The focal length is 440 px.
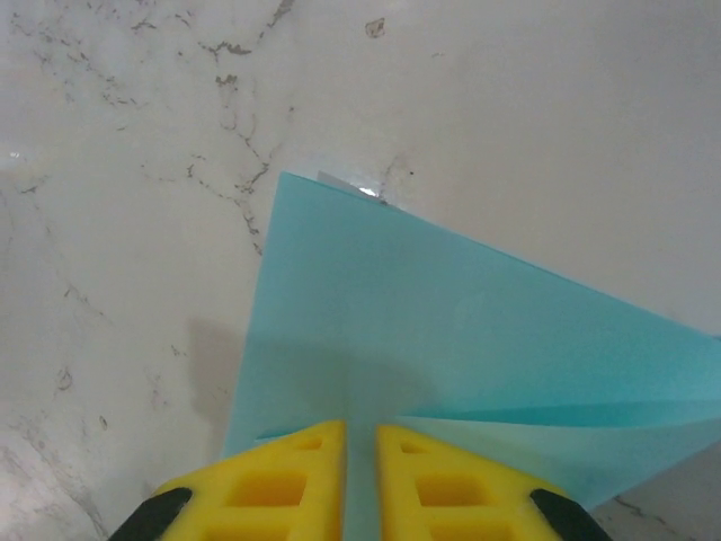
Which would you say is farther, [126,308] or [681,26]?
[126,308]

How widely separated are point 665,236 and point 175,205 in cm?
10.9

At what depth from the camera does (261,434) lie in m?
0.112

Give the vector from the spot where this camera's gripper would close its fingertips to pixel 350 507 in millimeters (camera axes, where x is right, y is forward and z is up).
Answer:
(-3, 8, -18)

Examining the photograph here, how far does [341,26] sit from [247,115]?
0.029 meters

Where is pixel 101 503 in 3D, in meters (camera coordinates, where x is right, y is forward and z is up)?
(-0.098, 0.166, -0.087)

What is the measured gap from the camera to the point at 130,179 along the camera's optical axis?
4.97 inches

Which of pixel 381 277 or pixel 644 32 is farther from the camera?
pixel 381 277

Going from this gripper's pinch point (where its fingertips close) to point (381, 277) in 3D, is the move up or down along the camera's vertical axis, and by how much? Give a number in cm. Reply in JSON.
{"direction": "up", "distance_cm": 3.5}

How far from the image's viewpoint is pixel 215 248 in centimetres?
11.2

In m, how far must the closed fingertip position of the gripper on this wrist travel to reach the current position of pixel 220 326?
0.049

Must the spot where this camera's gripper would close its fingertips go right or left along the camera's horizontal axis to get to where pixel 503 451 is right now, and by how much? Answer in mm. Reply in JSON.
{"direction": "right", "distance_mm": 23}

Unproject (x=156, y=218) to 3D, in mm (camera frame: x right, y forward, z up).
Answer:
(-57, 123, 16)

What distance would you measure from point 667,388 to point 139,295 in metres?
0.131

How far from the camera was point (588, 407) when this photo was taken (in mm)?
69

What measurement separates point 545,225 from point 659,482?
0.044 meters

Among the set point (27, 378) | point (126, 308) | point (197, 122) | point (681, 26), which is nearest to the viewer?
point (681, 26)

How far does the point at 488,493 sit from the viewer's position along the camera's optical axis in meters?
0.065

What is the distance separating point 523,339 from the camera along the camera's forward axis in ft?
0.240

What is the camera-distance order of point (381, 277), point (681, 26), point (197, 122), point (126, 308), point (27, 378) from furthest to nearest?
point (27, 378) → point (126, 308) → point (197, 122) → point (381, 277) → point (681, 26)

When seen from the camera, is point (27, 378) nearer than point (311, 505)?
No

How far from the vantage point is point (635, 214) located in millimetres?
65

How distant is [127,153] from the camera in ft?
0.410

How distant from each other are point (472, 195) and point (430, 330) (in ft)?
0.083

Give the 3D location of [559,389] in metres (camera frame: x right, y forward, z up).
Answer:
(0.032, 0.071, -0.018)

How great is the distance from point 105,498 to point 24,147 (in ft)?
0.431

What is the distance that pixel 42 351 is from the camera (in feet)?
0.566
